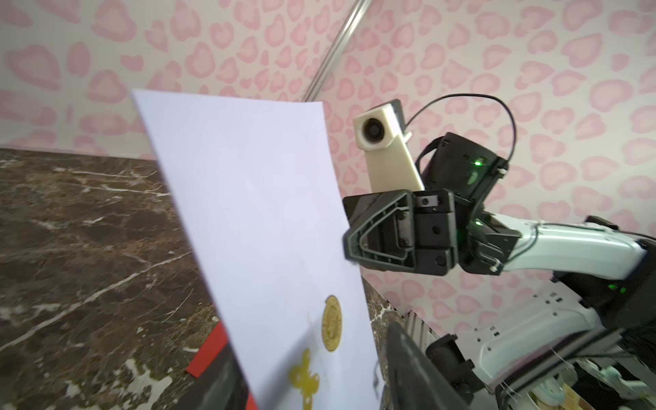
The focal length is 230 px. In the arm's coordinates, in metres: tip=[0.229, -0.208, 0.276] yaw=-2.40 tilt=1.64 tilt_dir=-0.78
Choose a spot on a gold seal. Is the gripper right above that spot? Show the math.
Gold seal: at (331, 323)
Where the gripper would land: (305, 351)
Offset right in the picture ≈ 0.017 m
Offset up in the picture ≈ 0.024 m
Picture right, in the arm's axes = (cos(yaw), sin(yaw)) = (cos(-2.40), sin(-2.40)) = (-0.737, -0.675)
Picture up, in the arm's axes = (-sin(yaw), cos(yaw)) = (0.675, -0.737)
Move = offset right × picture right + offset up × picture up = 0.017 × (-0.737, -0.675) + 0.024 × (0.675, -0.737) = (0.004, -0.029) m
Goal = tip + move = (0.229, -0.208) + (0.004, -0.029) = (0.233, -0.237) m
Length of the move = √(0.004² + (-0.029)²) = 0.029 m
Lined up (within 0.02 m)? 0.029 ≥ 0.02, so no
